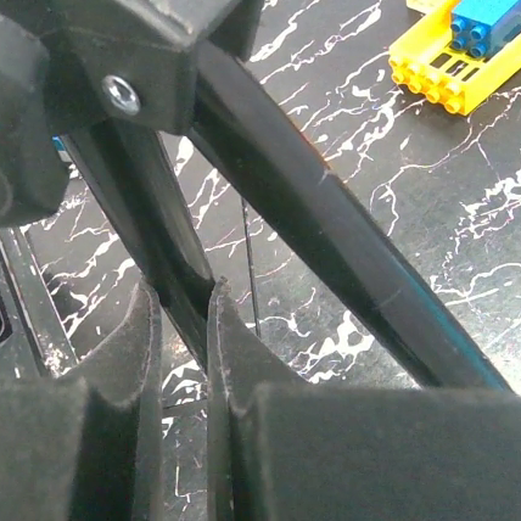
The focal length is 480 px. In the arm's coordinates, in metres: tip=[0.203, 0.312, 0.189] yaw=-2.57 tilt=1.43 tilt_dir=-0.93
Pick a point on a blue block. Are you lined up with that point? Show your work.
Blue block: pixel (494, 12)
Spot straight below the gripper: (189, 297)
Offset right in the image ≈ 0.156 m
Offset up in the image ≈ 0.226 m
Image right, in the arm's axes = (cos(yaw), sin(yaw)) = (cos(-2.57), sin(-2.57)) = (-0.841, -0.541)
Image up, in the arm's axes = (-sin(yaw), cos(yaw)) = (0.541, -0.841)
Move = offset right × image right + offset up × image up = 0.156 × (-0.841, -0.541) + 0.226 × (0.541, -0.841) = (-0.009, -0.274) m
New position = tip + move = (0.203, 0.312) + (-0.009, -0.274) = (0.194, 0.038) m
Length of the move = √((-0.009)² + (-0.274)²) = 0.274 m
Lined up (within 0.02 m)? 0.274 ≥ 0.02, so no
